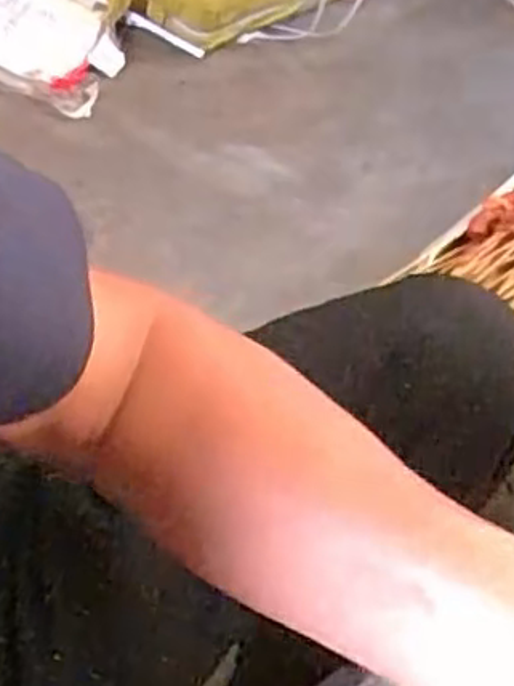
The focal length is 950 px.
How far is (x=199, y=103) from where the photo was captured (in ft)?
4.135

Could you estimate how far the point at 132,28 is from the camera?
1327 millimetres

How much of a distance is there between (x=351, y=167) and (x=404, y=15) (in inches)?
13.18

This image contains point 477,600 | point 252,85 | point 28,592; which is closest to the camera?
point 477,600

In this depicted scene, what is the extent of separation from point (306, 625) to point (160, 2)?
1.104 meters

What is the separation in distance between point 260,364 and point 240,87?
3.177 feet

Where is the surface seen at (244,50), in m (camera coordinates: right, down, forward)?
(-0.019, -0.415, 1.308)

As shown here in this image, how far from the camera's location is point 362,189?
1.207 metres

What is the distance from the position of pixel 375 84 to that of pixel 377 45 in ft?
0.274

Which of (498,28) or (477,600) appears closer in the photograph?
(477,600)

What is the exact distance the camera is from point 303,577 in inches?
13.50

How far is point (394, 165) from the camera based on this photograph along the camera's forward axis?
1.233 metres

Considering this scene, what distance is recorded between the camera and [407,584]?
330mm

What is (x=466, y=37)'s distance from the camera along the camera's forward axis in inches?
54.26

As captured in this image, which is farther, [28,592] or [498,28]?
[498,28]

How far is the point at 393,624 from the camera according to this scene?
0.331 metres

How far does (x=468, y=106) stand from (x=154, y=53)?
45.3 cm

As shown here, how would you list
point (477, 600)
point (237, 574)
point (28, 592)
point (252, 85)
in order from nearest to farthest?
point (477, 600)
point (237, 574)
point (28, 592)
point (252, 85)

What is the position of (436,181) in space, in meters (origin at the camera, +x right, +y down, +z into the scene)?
(0.239, -0.214, 1.242)

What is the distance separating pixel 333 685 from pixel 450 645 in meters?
0.302

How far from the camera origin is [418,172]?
1250 millimetres

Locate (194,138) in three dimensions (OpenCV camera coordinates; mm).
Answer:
(-82, -268, 1228)

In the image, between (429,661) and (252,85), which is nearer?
(429,661)
